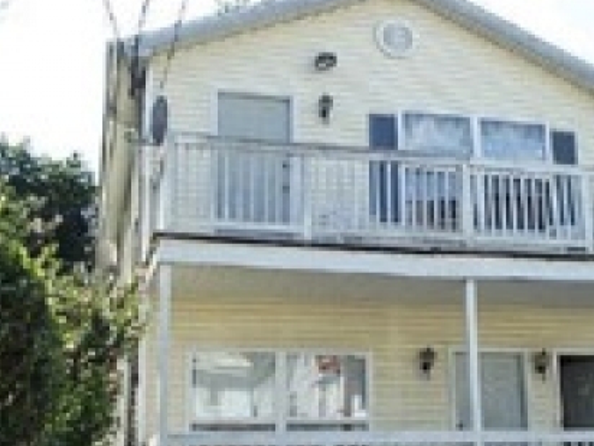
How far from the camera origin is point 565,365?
11378mm

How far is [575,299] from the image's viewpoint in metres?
10.8

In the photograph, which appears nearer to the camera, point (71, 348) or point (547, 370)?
point (71, 348)

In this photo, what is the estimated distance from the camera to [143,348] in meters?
10.9

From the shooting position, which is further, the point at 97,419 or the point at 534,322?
the point at 534,322

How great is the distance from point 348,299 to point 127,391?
122 inches

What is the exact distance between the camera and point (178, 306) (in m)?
10.2

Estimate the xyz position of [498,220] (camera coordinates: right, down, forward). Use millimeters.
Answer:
(1992, -29, 10050)

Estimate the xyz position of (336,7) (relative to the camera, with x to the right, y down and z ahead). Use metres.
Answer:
(0.46, -2.47, 11.80)

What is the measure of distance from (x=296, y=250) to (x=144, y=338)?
244cm

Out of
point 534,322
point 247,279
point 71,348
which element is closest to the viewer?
point 71,348

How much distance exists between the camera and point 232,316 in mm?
10292

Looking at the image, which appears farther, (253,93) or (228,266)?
(253,93)

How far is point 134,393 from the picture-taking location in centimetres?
1161

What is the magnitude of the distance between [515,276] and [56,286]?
4166 mm

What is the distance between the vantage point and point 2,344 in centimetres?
505

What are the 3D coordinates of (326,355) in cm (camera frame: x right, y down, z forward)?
(30, 136, 1052)

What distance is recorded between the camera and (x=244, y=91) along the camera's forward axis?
11.2 m

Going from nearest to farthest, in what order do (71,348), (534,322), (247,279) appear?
(71,348) → (247,279) → (534,322)

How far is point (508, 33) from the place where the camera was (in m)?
12.0

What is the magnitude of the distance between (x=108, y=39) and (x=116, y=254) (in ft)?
16.6

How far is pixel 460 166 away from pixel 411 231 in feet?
2.56

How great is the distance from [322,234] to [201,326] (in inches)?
65.9
